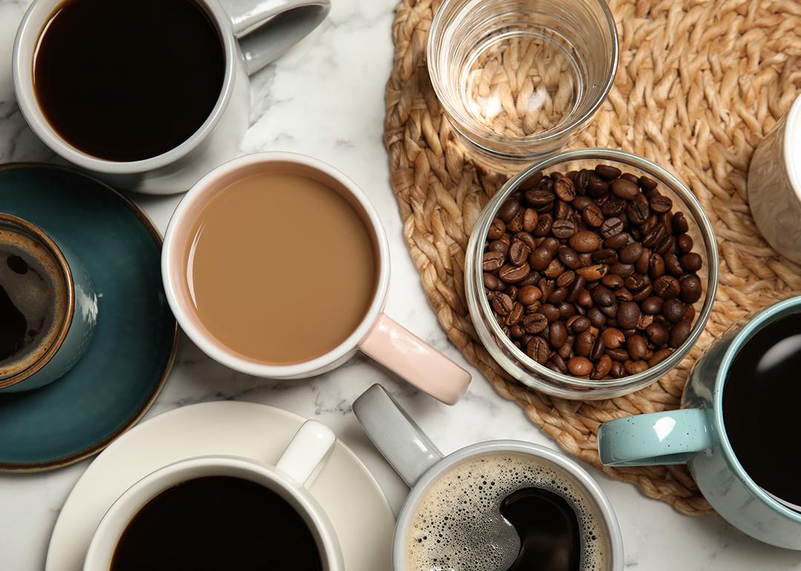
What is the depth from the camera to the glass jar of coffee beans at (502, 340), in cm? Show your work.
Edge pixels: (463, 273), (719, 273)
True span across the view: about 10.9 cm
Apparent span = 719 - 463 = 256 px
Focal length: about 1230 px
Distance = focal length * true span / apparent span = 1230 * 10.9 / 256 = 52.4 cm
